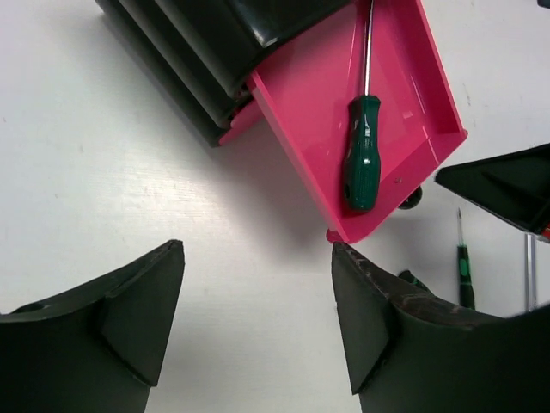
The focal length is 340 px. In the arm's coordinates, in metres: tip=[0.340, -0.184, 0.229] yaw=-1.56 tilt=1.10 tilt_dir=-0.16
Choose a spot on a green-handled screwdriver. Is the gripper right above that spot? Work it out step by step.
Green-handled screwdriver: pixel (362, 163)
Spot straight below the gripper: (201, 263)
Offset right in the image ≈ 0.114 m
Offset up in the image ≈ 0.078 m
Image right, in the arm's axes = (cos(yaw), sin(yaw)) = (cos(-1.56), sin(-1.56)) = (0.011, -1.000)
Image up, in the arm's axes = (-sin(yaw), cos(yaw)) = (1.000, 0.011)
Move = offset right · image right + offset up · image up = 0.114 · (0.011, -1.000) + 0.078 · (1.000, 0.011) = (0.079, -0.113) m
Target = tip + move = (0.340, -0.184) + (0.079, -0.113) = (0.419, -0.297) m
Distance to move = √(0.079² + (-0.113)²) = 0.138 m
Lined up (within 0.02 m)? 0.138 ≥ 0.02, so no
